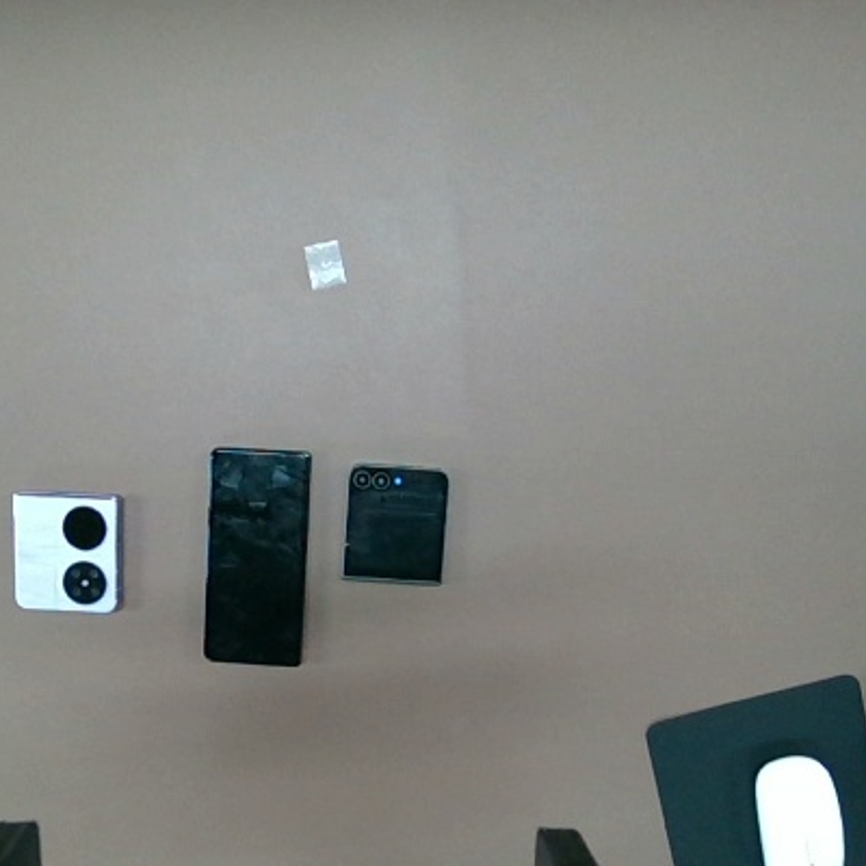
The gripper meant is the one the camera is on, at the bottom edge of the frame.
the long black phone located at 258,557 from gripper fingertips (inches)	18
